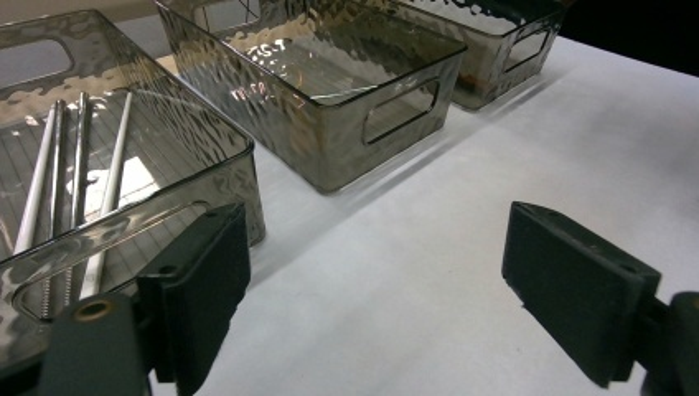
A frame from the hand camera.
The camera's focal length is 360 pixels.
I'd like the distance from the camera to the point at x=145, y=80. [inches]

about 11.4 in

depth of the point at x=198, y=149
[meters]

about 0.267 m

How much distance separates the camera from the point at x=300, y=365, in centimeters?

about 18.2 cm

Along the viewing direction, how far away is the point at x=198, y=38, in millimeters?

about 302 mm

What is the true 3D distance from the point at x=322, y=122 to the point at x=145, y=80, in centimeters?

about 17.1 cm

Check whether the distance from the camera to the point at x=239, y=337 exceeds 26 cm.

no

